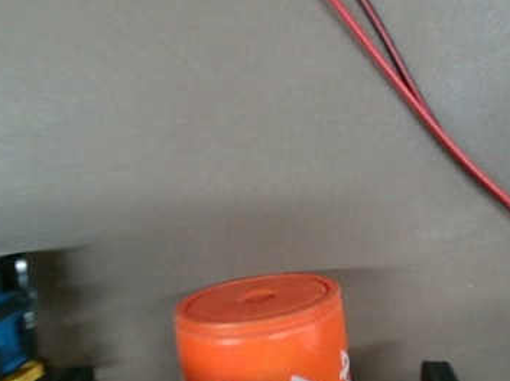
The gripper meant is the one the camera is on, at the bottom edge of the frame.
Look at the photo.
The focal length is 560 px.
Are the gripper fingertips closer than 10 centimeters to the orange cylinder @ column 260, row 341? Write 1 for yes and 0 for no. 1
